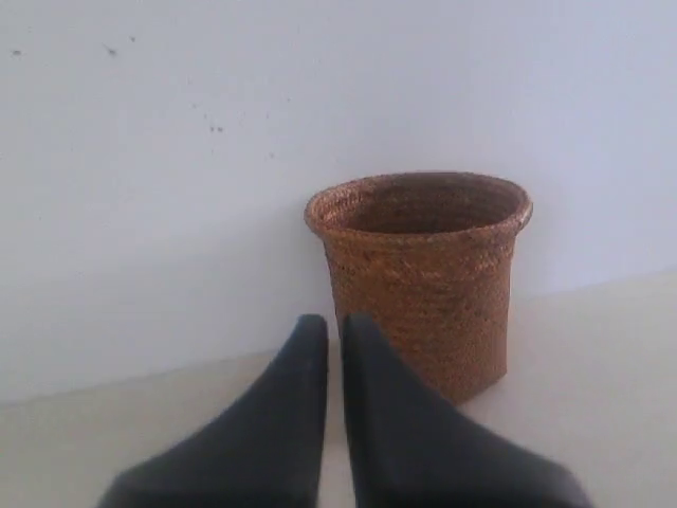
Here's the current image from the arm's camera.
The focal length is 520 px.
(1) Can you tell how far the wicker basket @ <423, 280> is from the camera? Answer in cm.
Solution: 52.3cm
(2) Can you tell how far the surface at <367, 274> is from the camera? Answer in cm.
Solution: 54.4cm
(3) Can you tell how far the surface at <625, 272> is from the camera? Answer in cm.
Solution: 87.6cm
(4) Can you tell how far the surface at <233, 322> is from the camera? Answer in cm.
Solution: 73.6cm
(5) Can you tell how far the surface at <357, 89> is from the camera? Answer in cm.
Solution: 67.9cm
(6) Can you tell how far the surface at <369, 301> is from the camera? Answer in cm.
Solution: 56.2cm
